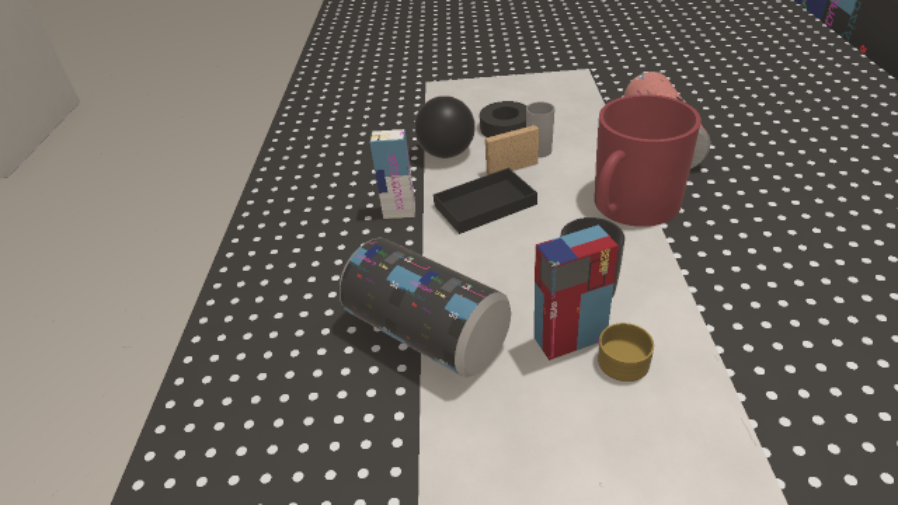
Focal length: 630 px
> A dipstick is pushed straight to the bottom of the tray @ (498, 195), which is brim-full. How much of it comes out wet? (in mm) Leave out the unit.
12
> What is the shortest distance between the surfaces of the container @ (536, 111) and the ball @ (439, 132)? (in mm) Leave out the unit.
55
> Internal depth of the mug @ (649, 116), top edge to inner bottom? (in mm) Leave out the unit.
88
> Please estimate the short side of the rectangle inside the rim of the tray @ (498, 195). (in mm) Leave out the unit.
51
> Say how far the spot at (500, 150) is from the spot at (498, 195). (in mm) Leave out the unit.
49
